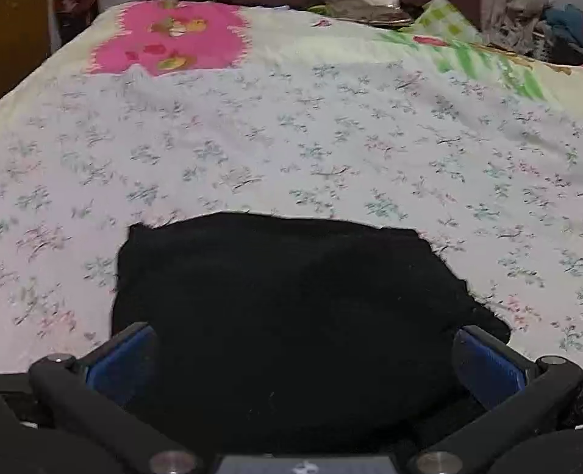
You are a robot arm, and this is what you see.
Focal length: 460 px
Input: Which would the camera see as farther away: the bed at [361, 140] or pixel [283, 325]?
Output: Probably the bed at [361, 140].
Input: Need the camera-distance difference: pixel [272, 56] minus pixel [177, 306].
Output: Pixel [272, 56] is 51.4 cm farther back.
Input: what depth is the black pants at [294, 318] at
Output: About 27.0 cm from the camera.
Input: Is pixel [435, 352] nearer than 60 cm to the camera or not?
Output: yes
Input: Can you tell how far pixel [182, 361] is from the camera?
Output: Its depth is about 25.0 cm.
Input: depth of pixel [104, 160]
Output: Looks like 50.3 cm.
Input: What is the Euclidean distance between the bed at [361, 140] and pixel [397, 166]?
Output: About 7.0 cm.
